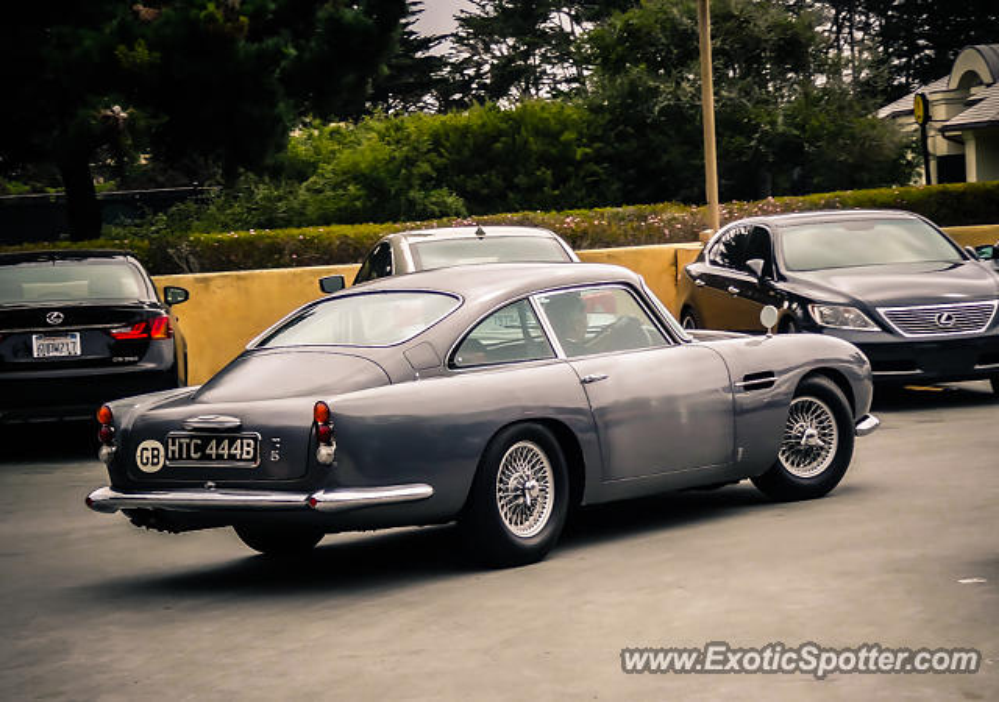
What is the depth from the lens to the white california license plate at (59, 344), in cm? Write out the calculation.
Edge pixels: (31, 347), (81, 344)
Physical size across the view ≈ 37.8 cm
Size in the image = √((81 - 31)² + (347 - 344)²) = 50 px
Focal length ≈ 1690 px
Depth = focal length · physical size / size in the image = 1690 · 37.8 / 50 = 1277.6 cm
